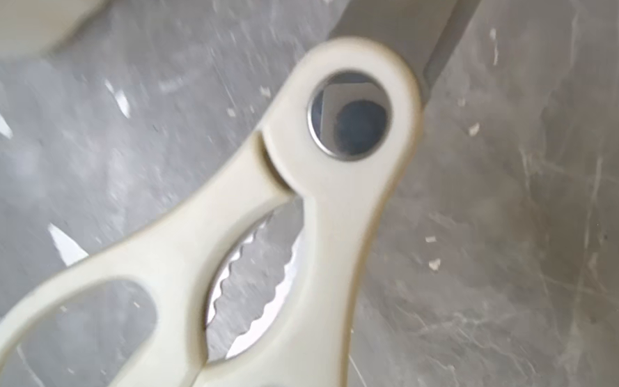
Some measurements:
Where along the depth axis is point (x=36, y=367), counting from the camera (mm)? 225 mm
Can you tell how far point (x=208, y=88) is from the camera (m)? 0.205 m
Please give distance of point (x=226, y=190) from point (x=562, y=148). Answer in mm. 155 mm
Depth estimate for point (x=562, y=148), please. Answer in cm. 18.5 cm
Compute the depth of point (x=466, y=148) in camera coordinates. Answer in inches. 7.5 in
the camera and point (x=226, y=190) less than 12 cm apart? yes
